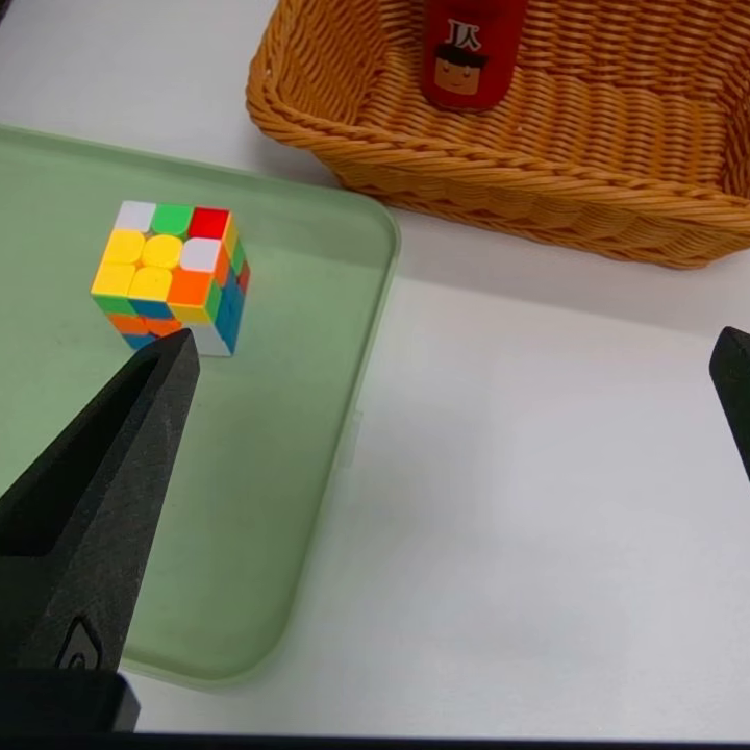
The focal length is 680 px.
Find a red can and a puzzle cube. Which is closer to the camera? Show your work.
Red can: pixel (455, 86), depth: about 40.1 cm
Puzzle cube: pixel (173, 272), depth: about 31.7 cm
Compare the depths: 31.7 < 40.1
Closer: puzzle cube
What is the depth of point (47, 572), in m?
0.070
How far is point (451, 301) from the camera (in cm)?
38.0
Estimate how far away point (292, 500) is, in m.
0.329
